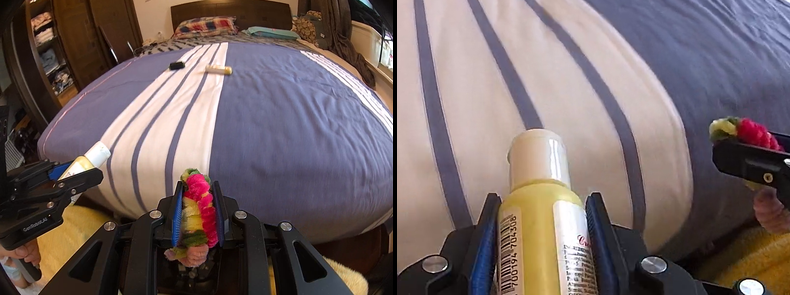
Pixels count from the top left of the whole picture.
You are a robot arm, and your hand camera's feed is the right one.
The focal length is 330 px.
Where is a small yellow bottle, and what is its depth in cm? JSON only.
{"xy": [545, 257], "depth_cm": 8.5}
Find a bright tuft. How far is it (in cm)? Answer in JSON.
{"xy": [746, 135], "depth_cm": 15.4}
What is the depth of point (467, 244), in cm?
8.7
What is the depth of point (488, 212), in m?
0.104
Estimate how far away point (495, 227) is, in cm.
10.3
